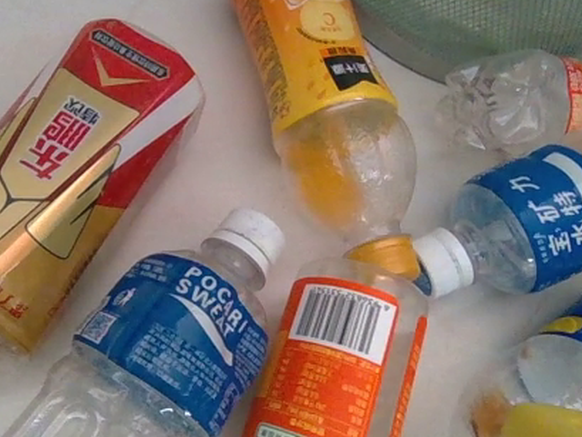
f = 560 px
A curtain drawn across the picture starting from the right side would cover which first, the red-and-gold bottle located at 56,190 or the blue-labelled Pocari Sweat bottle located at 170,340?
the blue-labelled Pocari Sweat bottle
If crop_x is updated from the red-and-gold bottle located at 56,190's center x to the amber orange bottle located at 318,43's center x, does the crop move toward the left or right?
right
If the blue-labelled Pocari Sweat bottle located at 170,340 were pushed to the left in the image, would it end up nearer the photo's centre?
no
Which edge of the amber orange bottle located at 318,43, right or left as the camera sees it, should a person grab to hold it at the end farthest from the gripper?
right
